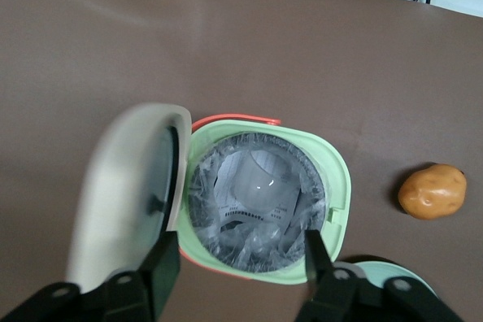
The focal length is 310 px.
(1) How far away along the pointing direction is the inner pot at (256, 205) from the gripper fingertips?
Solution: 149 millimetres
(2) Relative to the gripper, how far over to the left or right is the inner pot at (256, 205)?
Solution: right by 2 millimetres
